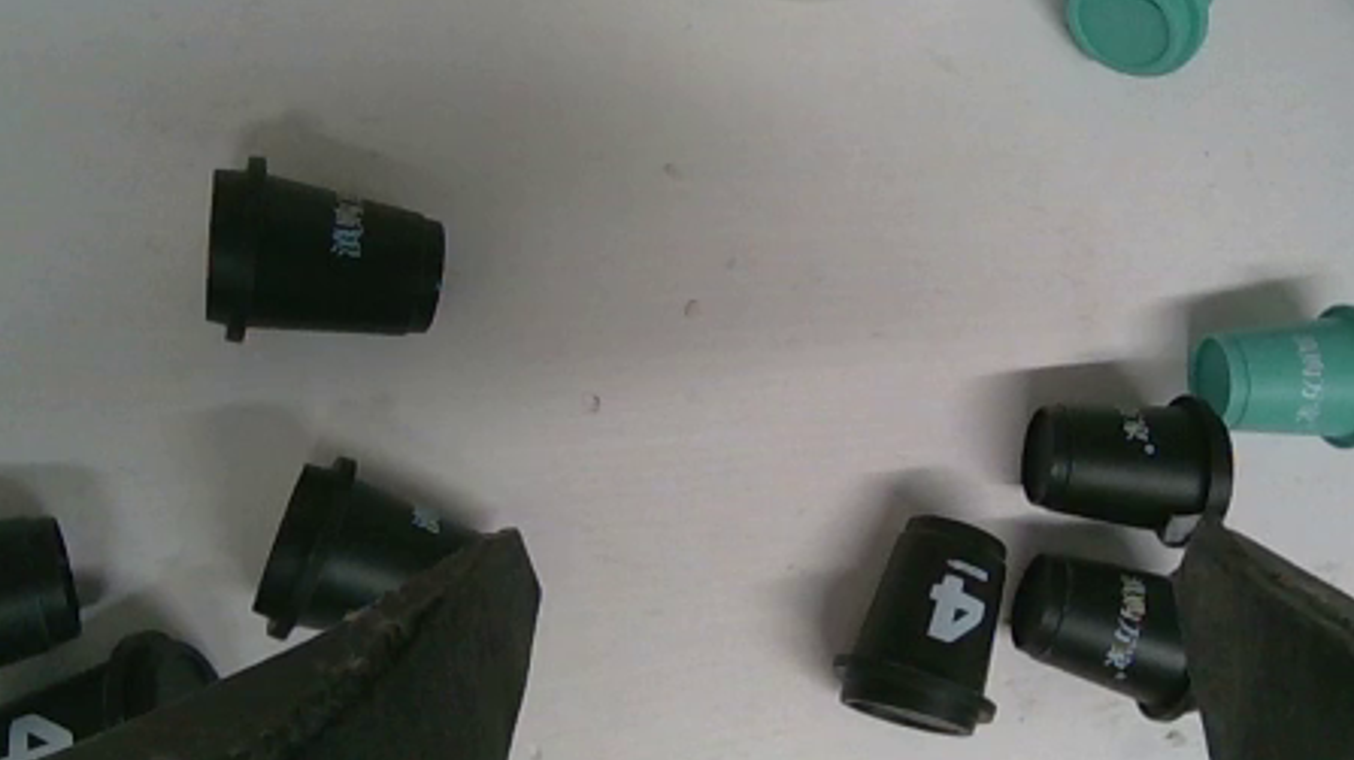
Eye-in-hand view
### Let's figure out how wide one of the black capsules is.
approximately 29 mm

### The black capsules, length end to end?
approximately 46 mm

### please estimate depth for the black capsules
approximately 261 mm

